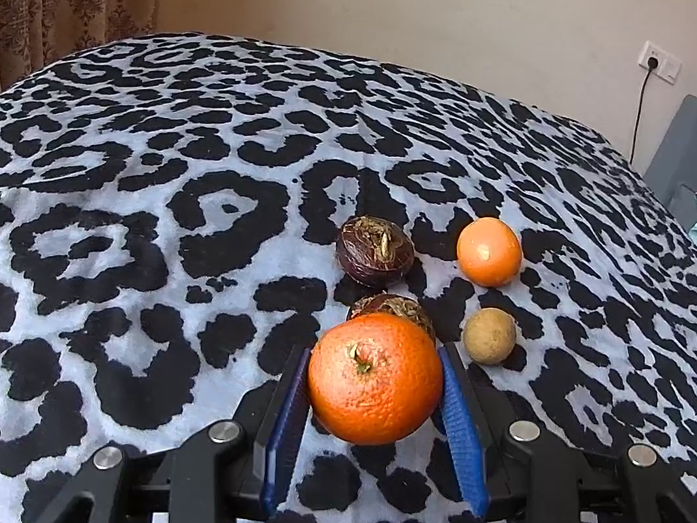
The orange at 376,373 — how wide is it in reality in cm? Just the number.
4
